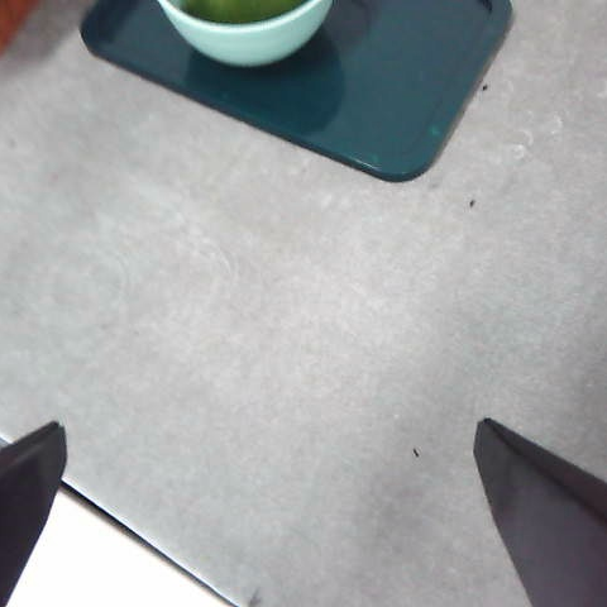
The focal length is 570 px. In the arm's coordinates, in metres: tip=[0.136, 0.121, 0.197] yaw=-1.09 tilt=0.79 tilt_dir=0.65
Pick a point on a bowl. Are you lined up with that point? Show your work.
Bowl: at (245, 36)
Spot straight below the gripper: (325, 501)
Error right in the picture: about -0.036 m
Error up in the picture: about 0.248 m
Picture right, in the arm's axes = (cos(yaw), sin(yaw)) = (cos(-1.09), sin(-1.09)) = (0.462, -0.887)
Picture up, in the arm's axes = (-sin(yaw), cos(yaw)) = (0.887, 0.462)
Move = error right * picture right + error up * picture up = -0.036 * (0.462, -0.887) + 0.248 * (0.887, 0.462) = (0.203, 0.147) m
New position = tip + move = (0.136, 0.121) + (0.203, 0.147) = (0.339, 0.268) m
Distance to move = sqrt(0.203^2 + 0.147^2) = 0.251 m
Lined up (within 0.02 m)? 0.251 >= 0.02, so no
